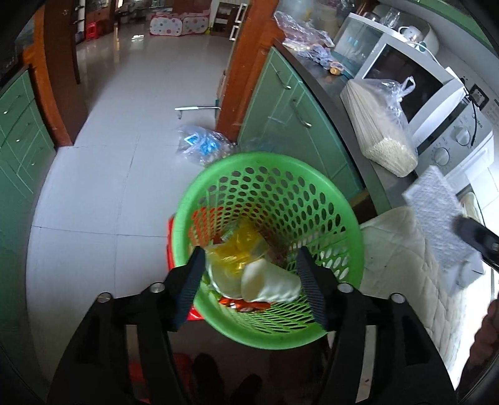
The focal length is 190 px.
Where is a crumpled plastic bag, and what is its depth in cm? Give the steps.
Location: (203, 143)
Opposite edges: (198, 164), (210, 129)
Apparent size = √((210 − 198)² + (164 − 129)²) = 37 px
Real size ≈ 20.8 cm
Distance = focal length × real size / apparent size = 190 × 20.8 / 37 = 106.8 cm
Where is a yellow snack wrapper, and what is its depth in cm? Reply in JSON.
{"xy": [236, 249], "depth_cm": 32.6}
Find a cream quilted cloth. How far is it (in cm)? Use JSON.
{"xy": [405, 249], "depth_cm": 19.9}
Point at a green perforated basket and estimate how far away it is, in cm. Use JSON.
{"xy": [280, 199], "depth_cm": 35.6}
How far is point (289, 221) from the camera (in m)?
0.384
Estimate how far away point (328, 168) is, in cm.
37.6
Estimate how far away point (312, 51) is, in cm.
50.8
